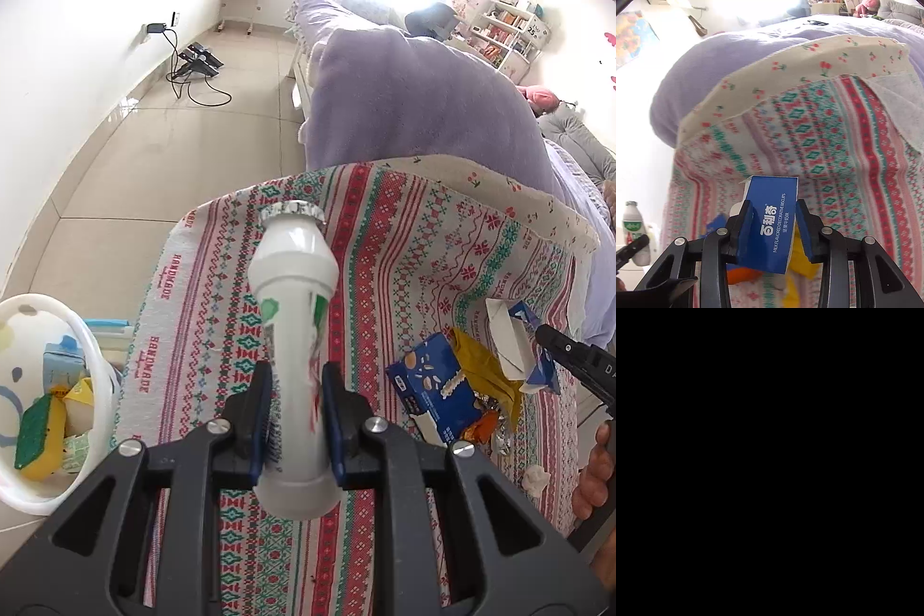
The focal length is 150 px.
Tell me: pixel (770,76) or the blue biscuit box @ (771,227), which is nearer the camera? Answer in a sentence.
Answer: In this photo, of pixel (770,76) and the blue biscuit box @ (771,227), the one closer to the camera is the blue biscuit box @ (771,227).
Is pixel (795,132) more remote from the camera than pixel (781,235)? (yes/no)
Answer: yes
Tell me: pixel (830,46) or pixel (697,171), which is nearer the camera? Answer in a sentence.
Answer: Out of pixel (830,46) and pixel (697,171), closest to the camera is pixel (830,46).
